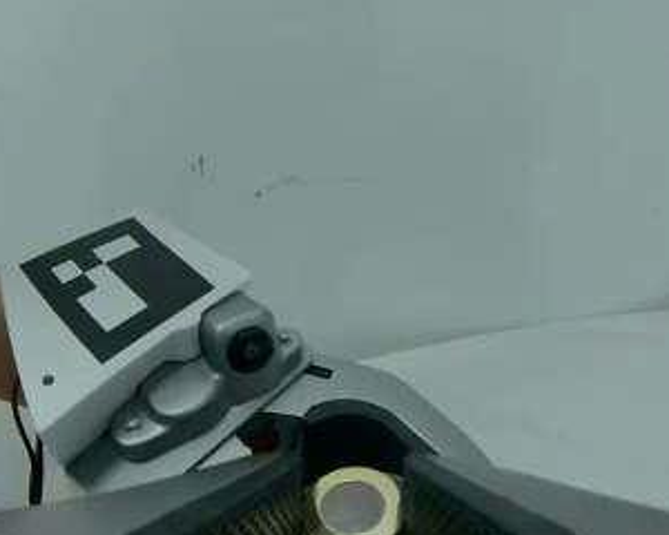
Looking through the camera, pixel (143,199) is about 33.7 cm away.
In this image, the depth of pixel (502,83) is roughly 29.4 cm.
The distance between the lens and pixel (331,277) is 35.3 cm.
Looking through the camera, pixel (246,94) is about 30.9 cm away.
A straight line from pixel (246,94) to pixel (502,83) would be 25.1 cm long.
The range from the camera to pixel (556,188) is 31.7 cm.
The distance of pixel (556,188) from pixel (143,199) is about 44.0 cm.
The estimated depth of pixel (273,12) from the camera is 28.7 cm.
